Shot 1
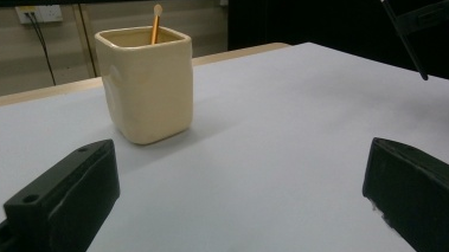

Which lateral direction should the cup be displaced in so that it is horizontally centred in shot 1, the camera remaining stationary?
Right

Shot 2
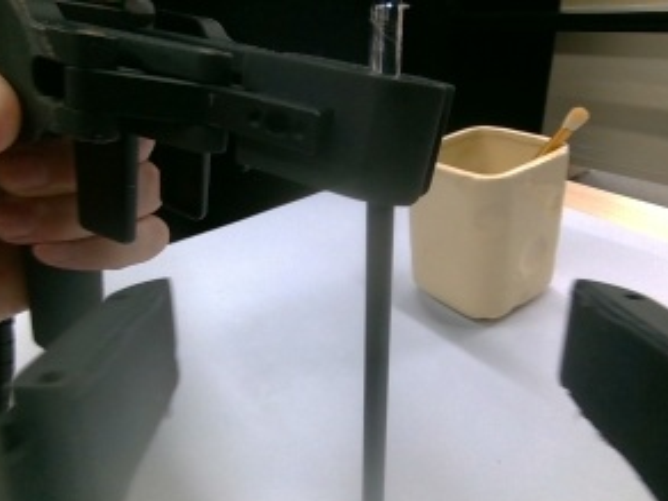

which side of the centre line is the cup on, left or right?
Right

